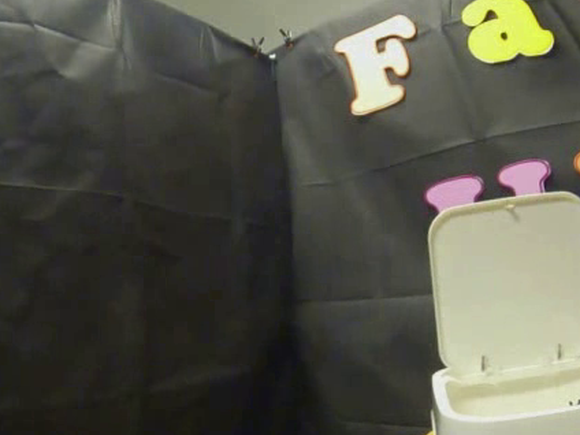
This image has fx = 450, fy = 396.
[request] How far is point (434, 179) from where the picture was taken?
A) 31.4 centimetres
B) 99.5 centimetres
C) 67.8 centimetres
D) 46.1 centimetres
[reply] B
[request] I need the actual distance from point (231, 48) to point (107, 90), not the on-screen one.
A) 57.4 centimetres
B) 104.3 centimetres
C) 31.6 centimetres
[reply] A
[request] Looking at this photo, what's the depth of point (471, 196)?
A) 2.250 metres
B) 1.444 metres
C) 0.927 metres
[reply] C
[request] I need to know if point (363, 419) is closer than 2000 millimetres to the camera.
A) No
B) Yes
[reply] B
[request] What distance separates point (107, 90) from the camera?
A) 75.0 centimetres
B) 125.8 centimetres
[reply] A
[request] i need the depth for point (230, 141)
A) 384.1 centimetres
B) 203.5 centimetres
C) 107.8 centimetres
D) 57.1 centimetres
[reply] C
